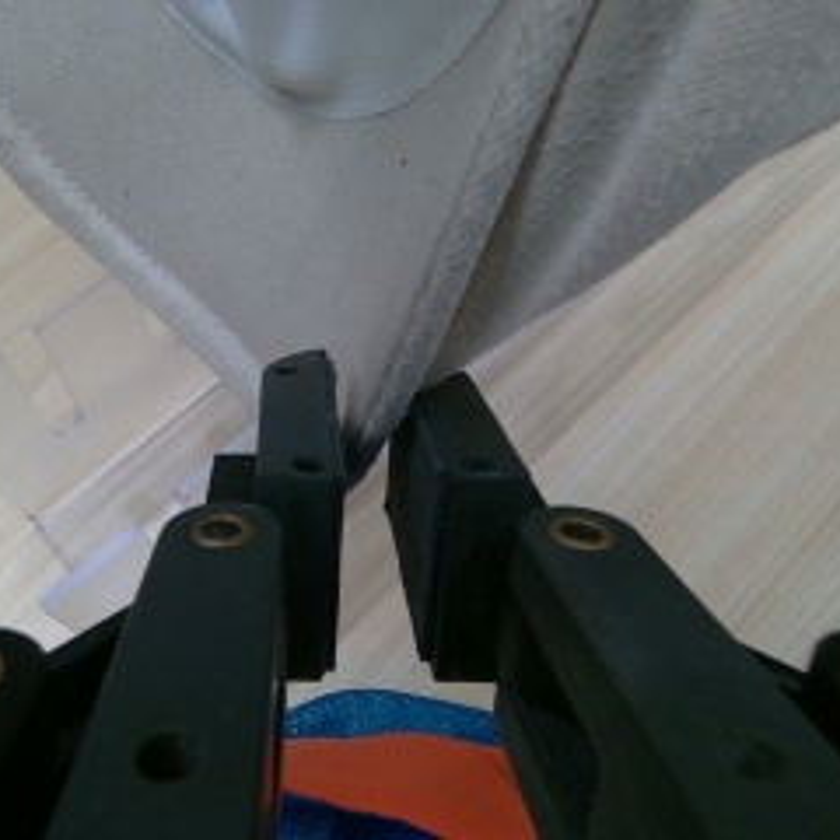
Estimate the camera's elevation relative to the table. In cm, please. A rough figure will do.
The camera is at 21 centimeters.
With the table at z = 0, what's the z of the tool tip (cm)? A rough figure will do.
The tips are 12 centimeters up.
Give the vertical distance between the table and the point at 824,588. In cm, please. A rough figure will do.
It's 0 centimeters up.
